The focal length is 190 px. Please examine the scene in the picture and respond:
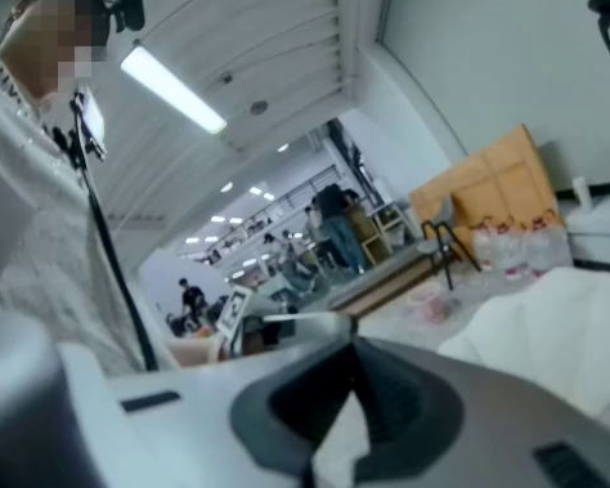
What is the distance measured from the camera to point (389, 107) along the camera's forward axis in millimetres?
1642

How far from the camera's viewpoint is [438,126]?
123.0cm

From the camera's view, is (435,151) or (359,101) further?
(359,101)

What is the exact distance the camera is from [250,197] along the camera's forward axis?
5649 mm

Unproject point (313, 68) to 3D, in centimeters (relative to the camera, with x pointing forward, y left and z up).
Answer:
(176.5, 0.6, 197.1)

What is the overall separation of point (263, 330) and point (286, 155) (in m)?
6.215

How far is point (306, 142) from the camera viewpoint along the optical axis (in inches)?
221.84

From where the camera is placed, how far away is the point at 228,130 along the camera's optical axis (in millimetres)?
2157

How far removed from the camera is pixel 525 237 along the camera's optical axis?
1.934ft

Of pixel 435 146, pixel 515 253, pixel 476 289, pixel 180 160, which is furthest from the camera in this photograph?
pixel 180 160

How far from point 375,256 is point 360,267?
0.285 m

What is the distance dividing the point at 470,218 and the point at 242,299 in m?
1.808

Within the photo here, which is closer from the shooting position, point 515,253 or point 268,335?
point 268,335

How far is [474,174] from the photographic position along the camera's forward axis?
3.239 feet

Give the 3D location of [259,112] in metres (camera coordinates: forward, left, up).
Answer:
(1.710, 0.493, 1.263)

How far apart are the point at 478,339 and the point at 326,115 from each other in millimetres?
2979

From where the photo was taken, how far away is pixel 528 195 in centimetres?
60.7

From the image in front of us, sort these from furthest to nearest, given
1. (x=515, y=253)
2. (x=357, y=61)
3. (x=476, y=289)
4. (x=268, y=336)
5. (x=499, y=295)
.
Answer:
(x=357, y=61), (x=476, y=289), (x=499, y=295), (x=515, y=253), (x=268, y=336)

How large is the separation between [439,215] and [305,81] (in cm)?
214.1

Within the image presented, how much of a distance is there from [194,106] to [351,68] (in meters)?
1.714

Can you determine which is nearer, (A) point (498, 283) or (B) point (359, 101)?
(A) point (498, 283)

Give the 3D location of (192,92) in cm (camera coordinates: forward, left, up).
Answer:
(116.5, 88.4, 108.6)

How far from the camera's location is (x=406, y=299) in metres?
1.724
